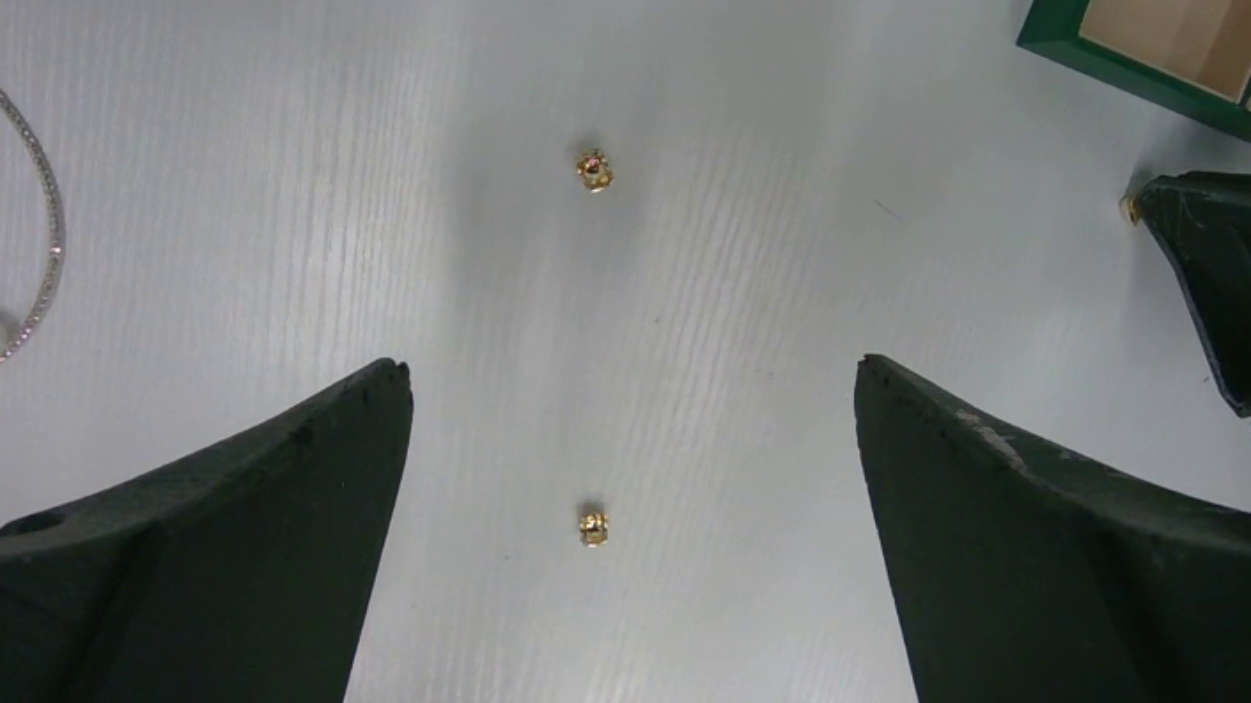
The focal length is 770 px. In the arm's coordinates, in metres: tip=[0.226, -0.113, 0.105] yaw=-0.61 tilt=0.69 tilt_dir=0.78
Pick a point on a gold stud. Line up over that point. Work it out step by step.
Gold stud: at (592, 170)
Where the gripper would land: (587, 277)
Error right in the image ≈ 0.002 m
Error up in the image ≈ 0.034 m
Image right, in the arm's axes = (cos(yaw), sin(yaw)) = (cos(-0.61), sin(-0.61)) = (0.820, -0.573)
Image up, in the arm's axes = (-sin(yaw), cos(yaw)) = (0.573, 0.820)
Move = error right × image right + error up × image up = 0.002 × (0.820, -0.573) + 0.034 × (0.573, 0.820) = (0.021, 0.027) m
Target = tip + move = (0.226, -0.113) + (0.021, 0.027) = (0.247, -0.086) m
Length of the move = √(0.021² + 0.027²) = 0.034 m
Already lined up (within 0.02 m)? 0.034 ≥ 0.02, so no
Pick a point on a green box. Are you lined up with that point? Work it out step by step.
Green box: at (1051, 38)
Where the gripper would land: (587, 277)
Error right in the image ≈ 0.141 m
Error up in the image ≈ 0.073 m
Image right, in the arm's axes = (cos(yaw), sin(yaw)) = (cos(-0.61), sin(-0.61)) = (0.820, -0.573)
Image up, in the arm's axes = (-sin(yaw), cos(yaw)) = (0.573, 0.820)
Move = error right × image right + error up × image up = 0.141 × (0.820, -0.573) + 0.073 × (0.573, 0.820) = (0.157, -0.021) m
Target = tip + move = (0.226, -0.113) + (0.157, -0.021) = (0.383, -0.134) m
Length of the move = √(0.157² + (-0.021)²) = 0.158 m
Lined up (within 0.02 m)? 0.158 ≥ 0.02, so no
